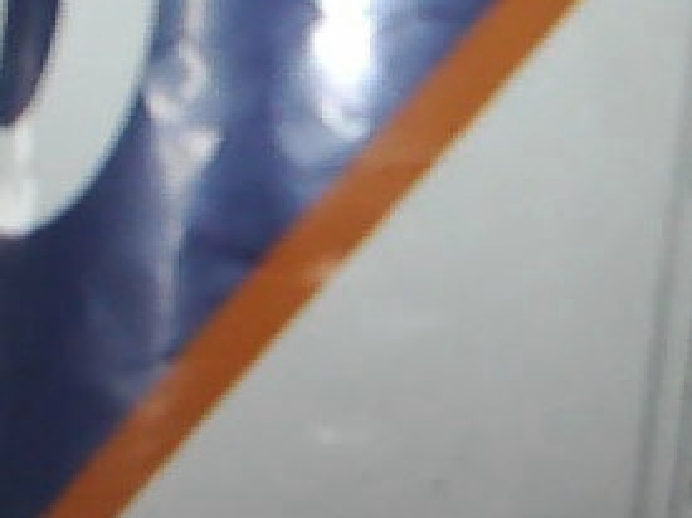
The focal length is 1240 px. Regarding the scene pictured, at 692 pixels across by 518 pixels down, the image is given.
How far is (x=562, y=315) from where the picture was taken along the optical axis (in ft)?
0.274

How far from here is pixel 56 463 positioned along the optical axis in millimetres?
81

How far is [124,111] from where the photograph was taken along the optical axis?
7.9 cm

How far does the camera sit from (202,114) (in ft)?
0.259

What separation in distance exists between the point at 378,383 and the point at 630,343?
0.018 meters

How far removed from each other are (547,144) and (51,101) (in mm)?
33

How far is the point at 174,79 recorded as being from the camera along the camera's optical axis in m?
0.079

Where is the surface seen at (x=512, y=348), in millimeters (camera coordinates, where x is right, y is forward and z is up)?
(11, 83, -6)

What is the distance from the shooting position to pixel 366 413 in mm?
81

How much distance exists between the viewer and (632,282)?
0.278 feet

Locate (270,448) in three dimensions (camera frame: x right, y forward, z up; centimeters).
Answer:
(-0.5, 8.1, -1.2)

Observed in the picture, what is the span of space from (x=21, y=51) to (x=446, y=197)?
2.9 cm

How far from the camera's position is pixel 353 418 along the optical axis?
81 mm

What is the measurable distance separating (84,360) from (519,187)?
0.101ft

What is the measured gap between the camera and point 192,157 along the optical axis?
0.079m

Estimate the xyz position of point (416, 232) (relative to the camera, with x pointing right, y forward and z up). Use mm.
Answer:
(5, 81, 2)

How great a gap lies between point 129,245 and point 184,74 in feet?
0.038
